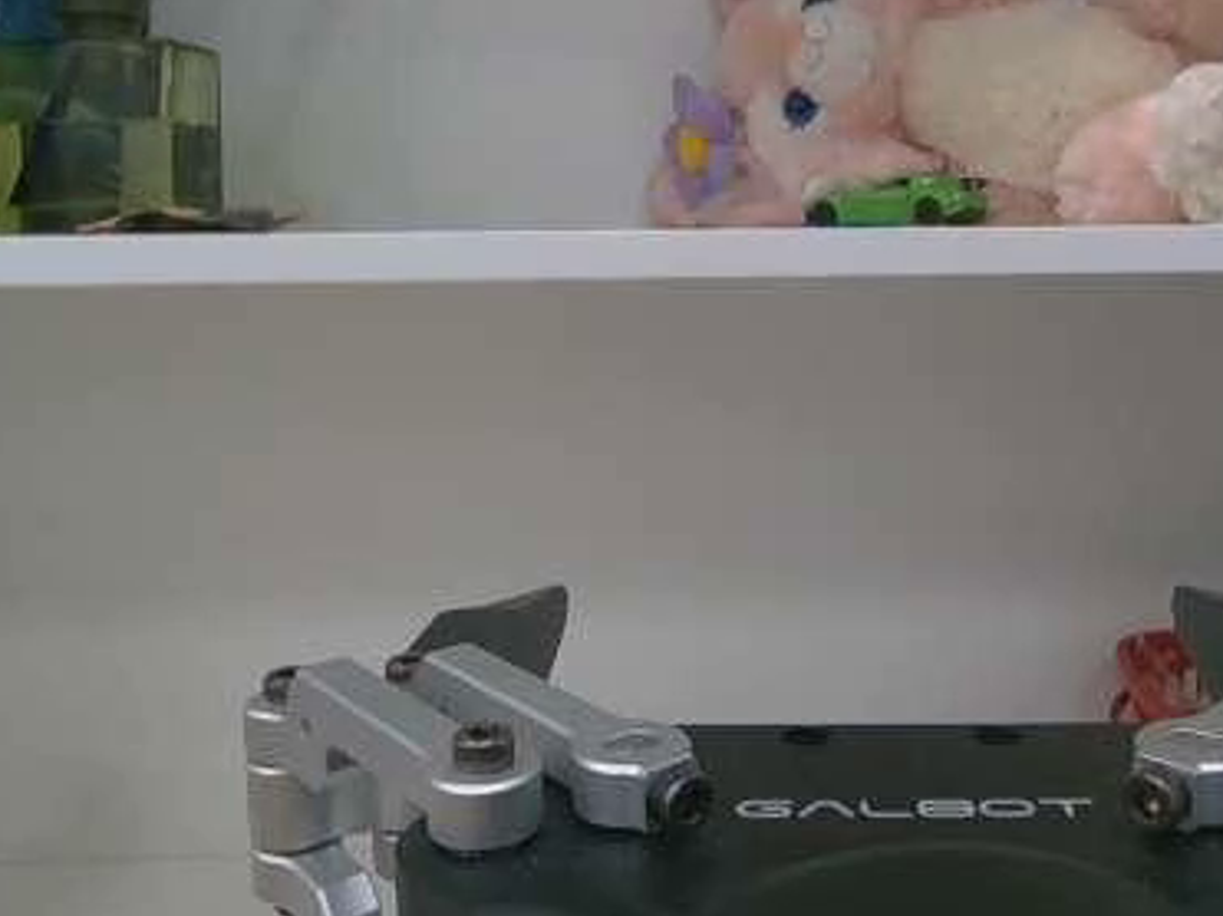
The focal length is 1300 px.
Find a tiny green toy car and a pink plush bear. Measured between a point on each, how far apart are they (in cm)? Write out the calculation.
Tiny green toy car: at (904, 199), depth ≈ 55.5 cm
Pink plush bear: at (1000, 67), depth ≈ 60.8 cm
Offset in the image plane ≈ 8.2 cm
Depth offset = 60.8 − 55.5 = 5.3 cm
Distance = √(offset in the image plane² + depth offset²) = √(8.2² + 5.3²) = 9.8 cm
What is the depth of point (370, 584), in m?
0.72
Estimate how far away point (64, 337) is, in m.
0.70
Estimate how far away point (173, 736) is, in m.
0.72
